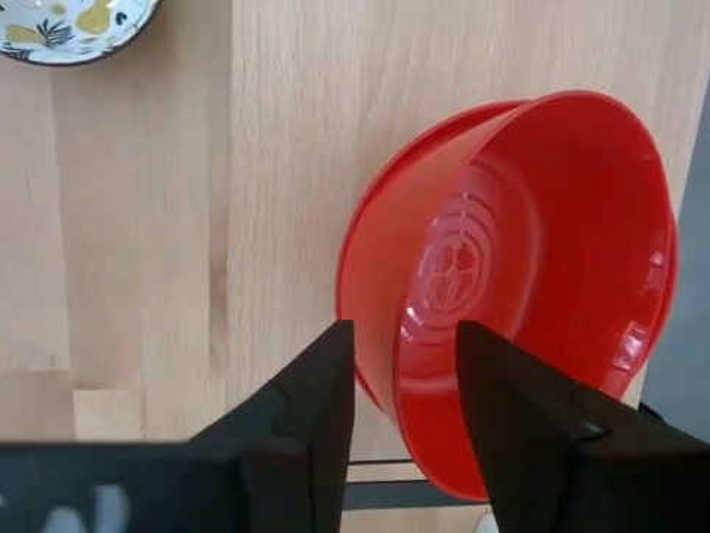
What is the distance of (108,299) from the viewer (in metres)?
0.334

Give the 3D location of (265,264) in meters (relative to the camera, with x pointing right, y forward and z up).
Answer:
(-0.037, 0.198, 0.001)

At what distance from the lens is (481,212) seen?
16.3cm

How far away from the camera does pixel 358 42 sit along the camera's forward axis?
0.612 feet

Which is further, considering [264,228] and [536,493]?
[264,228]

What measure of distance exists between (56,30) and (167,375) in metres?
0.234

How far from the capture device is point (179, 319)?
347 millimetres

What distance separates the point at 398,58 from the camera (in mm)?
191

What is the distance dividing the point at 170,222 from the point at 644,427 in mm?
320

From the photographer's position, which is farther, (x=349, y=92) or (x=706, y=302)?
(x=706, y=302)

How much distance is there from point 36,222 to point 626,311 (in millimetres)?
341

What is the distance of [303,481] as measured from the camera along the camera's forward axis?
0.212 ft

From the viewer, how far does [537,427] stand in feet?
0.220

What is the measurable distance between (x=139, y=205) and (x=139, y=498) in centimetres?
32.3

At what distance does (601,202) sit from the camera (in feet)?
0.511

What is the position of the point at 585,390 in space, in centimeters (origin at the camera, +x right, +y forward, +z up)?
(3.4, 7.1, -1.8)

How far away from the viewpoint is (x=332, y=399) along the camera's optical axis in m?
0.075

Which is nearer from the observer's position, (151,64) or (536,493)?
(536,493)

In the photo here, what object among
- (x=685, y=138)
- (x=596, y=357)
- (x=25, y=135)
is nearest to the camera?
(x=596, y=357)

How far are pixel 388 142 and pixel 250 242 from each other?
0.069 metres

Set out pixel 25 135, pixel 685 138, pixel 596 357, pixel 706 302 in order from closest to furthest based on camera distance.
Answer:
pixel 596 357 < pixel 685 138 < pixel 25 135 < pixel 706 302

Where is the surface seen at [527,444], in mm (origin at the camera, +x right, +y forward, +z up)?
(25, 70, -26)

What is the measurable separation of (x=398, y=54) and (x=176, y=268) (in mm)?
223
